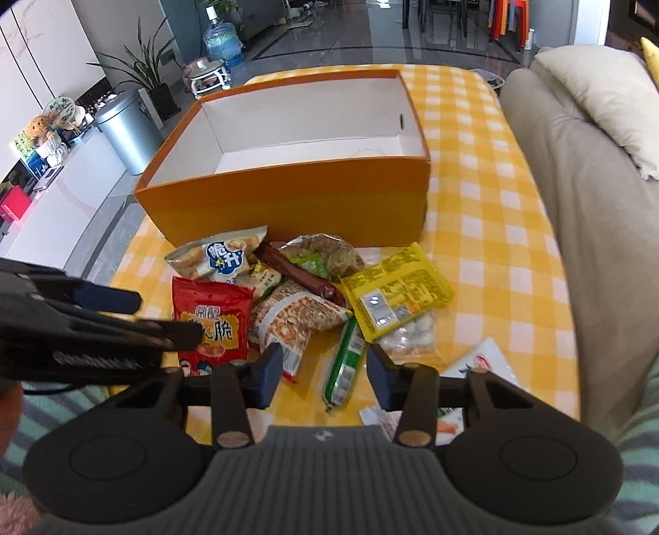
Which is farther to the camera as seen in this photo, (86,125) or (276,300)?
(86,125)

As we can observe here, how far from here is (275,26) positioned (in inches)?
102.61

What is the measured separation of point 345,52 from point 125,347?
2.345m

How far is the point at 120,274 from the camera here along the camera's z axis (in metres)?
0.375

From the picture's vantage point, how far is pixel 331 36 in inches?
80.47

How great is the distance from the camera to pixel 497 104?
18.72 inches

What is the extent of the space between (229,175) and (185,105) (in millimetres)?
1894

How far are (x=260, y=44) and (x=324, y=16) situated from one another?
1.120 m

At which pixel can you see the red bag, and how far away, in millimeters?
(214, 313), 248 millimeters

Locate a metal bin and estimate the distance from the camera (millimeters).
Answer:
[128, 128], 1063 millimeters

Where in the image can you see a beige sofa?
[577, 185]

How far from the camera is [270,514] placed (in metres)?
0.037

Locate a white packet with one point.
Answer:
[482,362]

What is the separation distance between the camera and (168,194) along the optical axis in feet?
0.890

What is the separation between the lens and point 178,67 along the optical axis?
5.742 feet

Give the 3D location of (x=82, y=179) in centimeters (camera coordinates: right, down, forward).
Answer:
(-115.8, -46.9, 107.3)

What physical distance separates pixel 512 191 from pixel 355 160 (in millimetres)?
245

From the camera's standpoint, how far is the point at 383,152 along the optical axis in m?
0.404

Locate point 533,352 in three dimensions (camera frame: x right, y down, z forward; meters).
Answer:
(0.199, 0.072, 0.242)

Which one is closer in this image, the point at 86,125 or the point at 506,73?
the point at 86,125

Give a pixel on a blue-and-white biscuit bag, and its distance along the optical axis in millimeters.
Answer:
(218, 255), 274 millimeters

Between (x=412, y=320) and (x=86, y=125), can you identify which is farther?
(x=86, y=125)

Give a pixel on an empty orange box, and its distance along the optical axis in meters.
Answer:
(288, 198), 0.270 meters
